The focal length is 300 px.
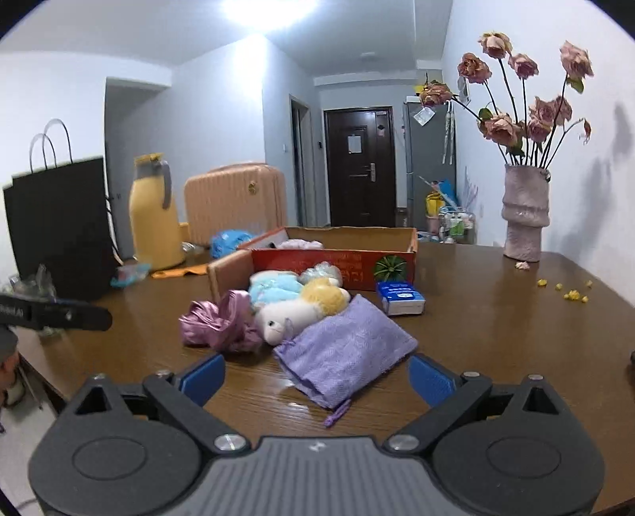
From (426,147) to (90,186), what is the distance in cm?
311.8

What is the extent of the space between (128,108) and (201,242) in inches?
160.66

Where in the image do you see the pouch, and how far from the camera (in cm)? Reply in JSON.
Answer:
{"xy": [345, 353], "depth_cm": 28.3}

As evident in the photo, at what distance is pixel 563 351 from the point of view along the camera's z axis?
27.2 cm

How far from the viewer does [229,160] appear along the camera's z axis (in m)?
2.987

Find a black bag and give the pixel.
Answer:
(59, 226)

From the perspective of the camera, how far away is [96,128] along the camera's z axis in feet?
6.728

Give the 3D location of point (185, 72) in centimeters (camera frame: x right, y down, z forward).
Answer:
(-167.8, -270.5, 271.0)

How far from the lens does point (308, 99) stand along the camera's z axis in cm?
394.8

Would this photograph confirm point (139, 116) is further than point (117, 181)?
No

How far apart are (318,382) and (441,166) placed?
10.515ft

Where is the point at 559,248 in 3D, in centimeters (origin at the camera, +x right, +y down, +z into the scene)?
(78.1, -12.5, 71.8)

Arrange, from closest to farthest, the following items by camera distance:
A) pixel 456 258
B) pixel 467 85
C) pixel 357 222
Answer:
pixel 456 258 < pixel 467 85 < pixel 357 222

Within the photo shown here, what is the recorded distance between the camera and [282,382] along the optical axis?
11.43 inches

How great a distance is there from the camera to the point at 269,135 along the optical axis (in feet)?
9.624

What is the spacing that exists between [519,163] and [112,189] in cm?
501.4

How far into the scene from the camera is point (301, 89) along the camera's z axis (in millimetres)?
3647

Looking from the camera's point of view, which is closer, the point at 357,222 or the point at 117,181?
the point at 117,181

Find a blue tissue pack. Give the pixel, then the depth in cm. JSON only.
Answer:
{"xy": [401, 297], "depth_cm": 40.1}

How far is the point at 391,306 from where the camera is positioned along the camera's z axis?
39.9 cm

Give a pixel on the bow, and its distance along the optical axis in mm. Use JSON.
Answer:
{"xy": [218, 323], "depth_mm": 338}
